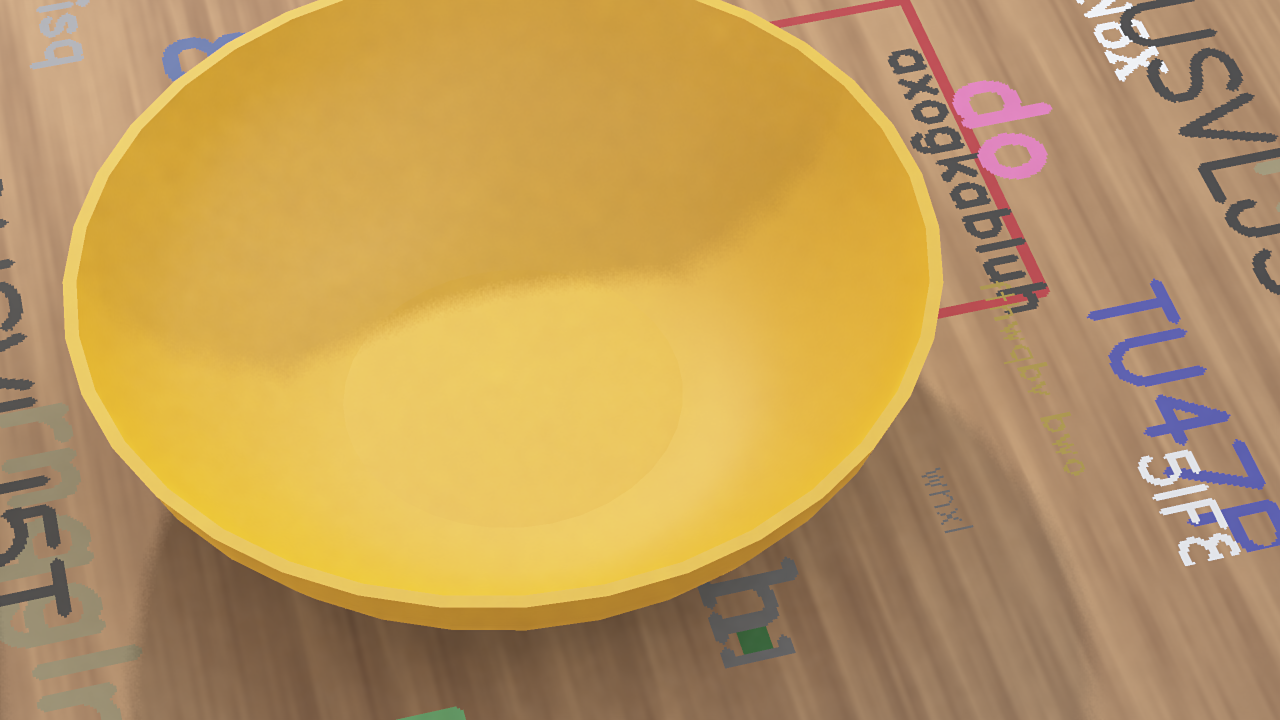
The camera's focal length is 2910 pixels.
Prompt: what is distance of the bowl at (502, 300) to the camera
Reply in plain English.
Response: About 0.697 m from the camera.

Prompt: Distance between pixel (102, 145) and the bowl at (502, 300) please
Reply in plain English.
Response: It comes to 0.119 m.

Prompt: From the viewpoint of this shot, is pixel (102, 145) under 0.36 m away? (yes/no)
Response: No

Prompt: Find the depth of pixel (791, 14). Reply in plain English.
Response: About 0.769 m from the camera.

